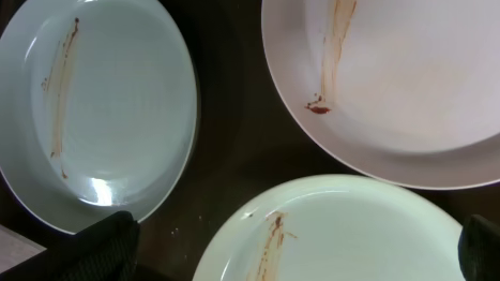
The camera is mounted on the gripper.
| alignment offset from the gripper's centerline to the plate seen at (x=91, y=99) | Left: 16.2 centimetres / down: 3.8 centimetres |
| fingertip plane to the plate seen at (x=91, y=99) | 17.4 centimetres |
